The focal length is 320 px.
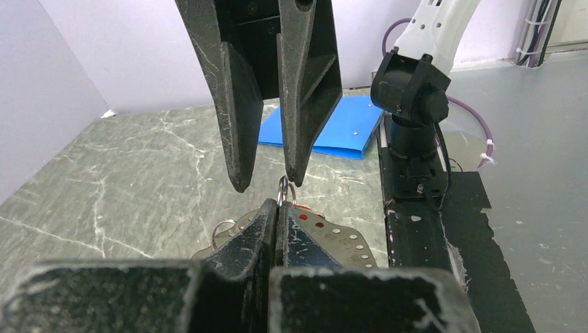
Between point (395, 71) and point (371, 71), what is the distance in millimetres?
346

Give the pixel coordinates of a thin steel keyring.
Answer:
[283, 189]

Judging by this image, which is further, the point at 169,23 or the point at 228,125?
the point at 169,23

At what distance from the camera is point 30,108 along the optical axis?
664mm

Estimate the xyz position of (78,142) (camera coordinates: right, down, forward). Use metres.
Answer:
(-0.509, -0.057, 0.734)

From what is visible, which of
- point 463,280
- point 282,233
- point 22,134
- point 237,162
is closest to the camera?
point 282,233

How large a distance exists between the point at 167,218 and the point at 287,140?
1.322 feet

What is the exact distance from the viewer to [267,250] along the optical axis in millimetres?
87

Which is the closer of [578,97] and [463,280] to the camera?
[463,280]

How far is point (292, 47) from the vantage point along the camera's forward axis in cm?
13.7

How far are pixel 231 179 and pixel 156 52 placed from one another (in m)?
0.721

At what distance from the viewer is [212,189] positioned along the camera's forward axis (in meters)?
0.510

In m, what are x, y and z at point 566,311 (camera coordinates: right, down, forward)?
(0.246, 0.131, 0.280)

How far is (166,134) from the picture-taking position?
680 millimetres

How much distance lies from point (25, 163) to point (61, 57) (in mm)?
265

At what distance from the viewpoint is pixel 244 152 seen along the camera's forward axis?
0.149m

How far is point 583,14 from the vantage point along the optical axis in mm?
601

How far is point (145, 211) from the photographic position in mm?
501
